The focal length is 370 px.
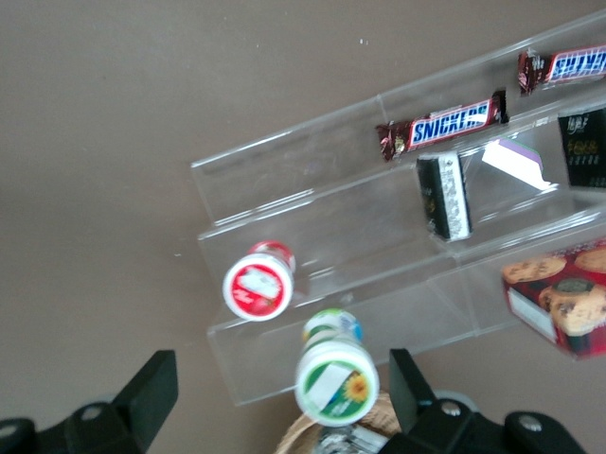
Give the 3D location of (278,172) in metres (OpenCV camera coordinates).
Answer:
(-0.035, -0.068, 0.452)

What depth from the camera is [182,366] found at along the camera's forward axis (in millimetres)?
495

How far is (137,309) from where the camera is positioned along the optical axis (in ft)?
1.587

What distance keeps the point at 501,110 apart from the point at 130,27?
1.434 feet

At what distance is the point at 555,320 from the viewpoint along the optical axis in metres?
0.239

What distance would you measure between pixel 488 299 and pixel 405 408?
24.1cm

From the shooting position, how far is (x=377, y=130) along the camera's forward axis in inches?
16.11

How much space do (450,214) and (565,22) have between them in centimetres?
30.5

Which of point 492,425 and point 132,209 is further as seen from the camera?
point 132,209

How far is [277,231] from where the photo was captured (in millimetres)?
462

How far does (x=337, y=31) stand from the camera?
42.6 centimetres

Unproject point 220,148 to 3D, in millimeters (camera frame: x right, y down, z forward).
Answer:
(-108, -98, 449)

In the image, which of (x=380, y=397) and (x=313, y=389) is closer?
(x=313, y=389)

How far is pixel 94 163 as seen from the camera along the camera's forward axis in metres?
0.456

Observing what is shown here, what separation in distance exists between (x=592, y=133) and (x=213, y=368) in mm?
500

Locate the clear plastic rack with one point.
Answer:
(379,237)

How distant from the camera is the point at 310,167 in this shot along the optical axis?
0.450 m

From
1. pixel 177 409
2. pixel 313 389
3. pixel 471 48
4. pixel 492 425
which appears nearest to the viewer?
pixel 492 425

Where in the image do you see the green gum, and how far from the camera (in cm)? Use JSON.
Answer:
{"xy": [336, 381], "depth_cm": 24.1}
